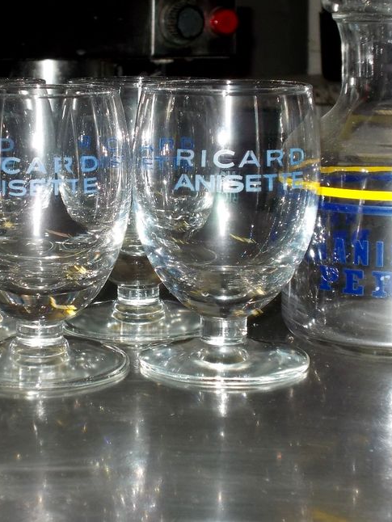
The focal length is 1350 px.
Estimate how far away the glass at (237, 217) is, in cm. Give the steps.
Edges: (225, 80), (225, 390)
True size ≈ 12.5 cm
Size in pixels = 390 − 80 = 310 px
Depth = focal length × true size / size in pixels = 1350 × 12.5 / 310 = 54.4 cm
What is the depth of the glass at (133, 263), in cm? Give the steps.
Edges: (134, 76), (133, 346)
True size ≈ 12.1 cm
Size in pixels = √((134 − 133)² + (346 − 76)²) = 270 px
Depth = focal length × true size / size in pixels = 1350 × 12.1 / 270 = 60.5 cm
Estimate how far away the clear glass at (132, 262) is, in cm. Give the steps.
Edges: (134, 76), (134, 347)
True size ≈ 12.2 cm
Size in pixels = 347 − 76 = 271 px
Depth = focal length × true size / size in pixels = 1350 × 12.2 / 271 = 60.8 cm
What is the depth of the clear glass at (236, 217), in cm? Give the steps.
Edges: (224, 80), (224, 390)
True size ≈ 12.4 cm
Size in pixels = 390 − 80 = 310 px
Depth = focal length × true size / size in pixels = 1350 × 12.4 / 310 = 54.0 cm
